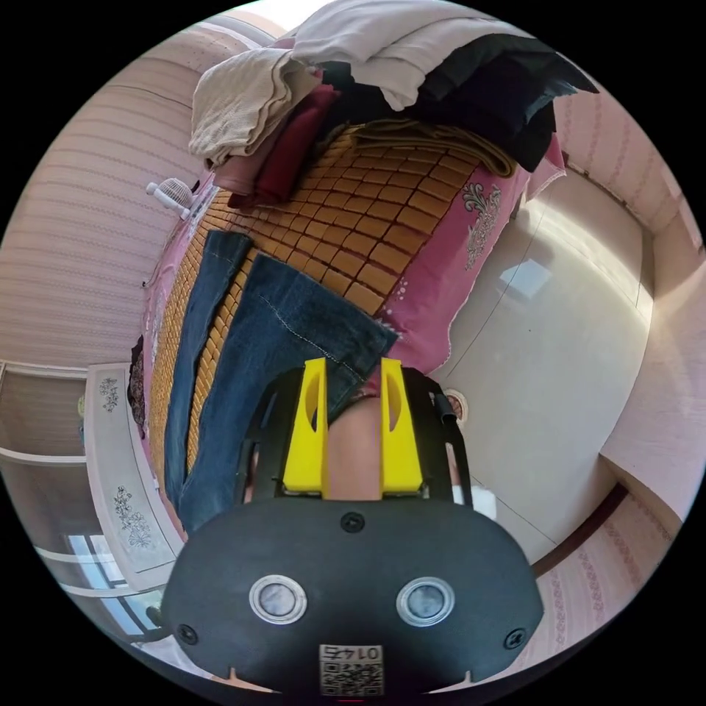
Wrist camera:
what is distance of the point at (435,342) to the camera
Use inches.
11
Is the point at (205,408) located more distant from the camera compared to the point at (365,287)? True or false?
True.
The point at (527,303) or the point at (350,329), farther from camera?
point at (527,303)
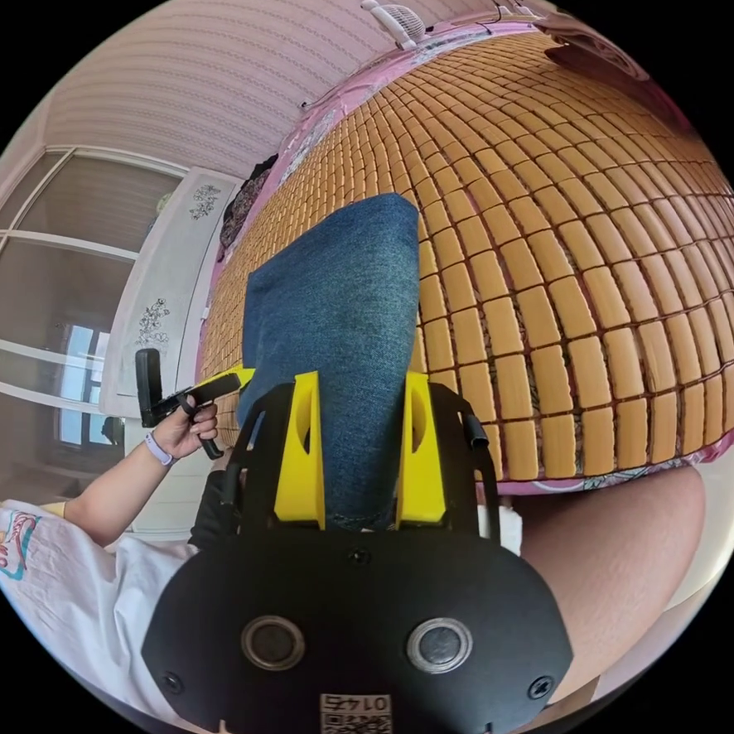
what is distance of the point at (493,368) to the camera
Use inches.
5
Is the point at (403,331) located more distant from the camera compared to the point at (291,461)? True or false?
True.
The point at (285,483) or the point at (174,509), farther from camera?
point at (174,509)
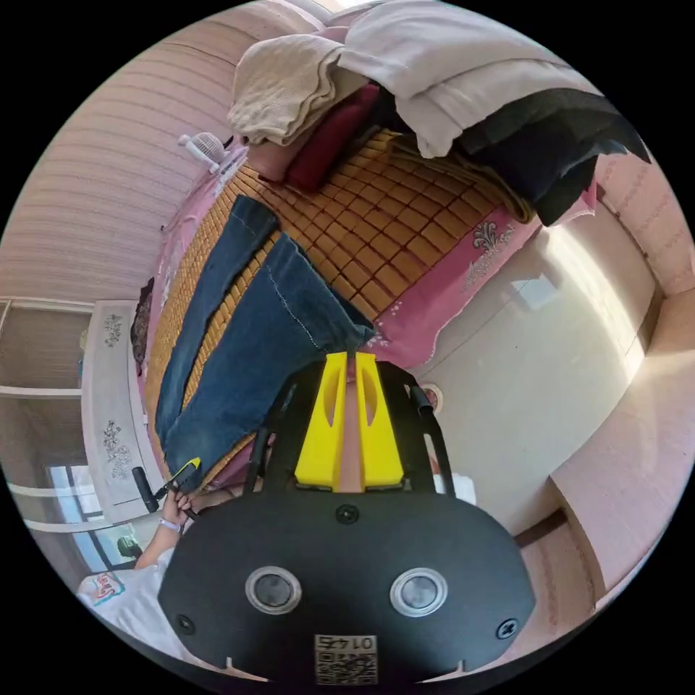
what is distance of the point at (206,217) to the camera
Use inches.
20
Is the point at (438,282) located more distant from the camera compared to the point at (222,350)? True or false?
False.
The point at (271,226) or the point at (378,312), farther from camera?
point at (271,226)
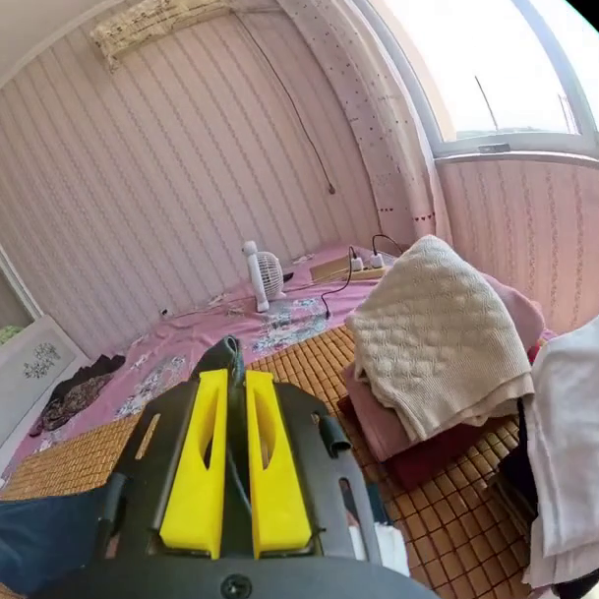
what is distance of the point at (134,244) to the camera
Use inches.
61
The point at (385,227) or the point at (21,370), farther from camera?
point at (385,227)
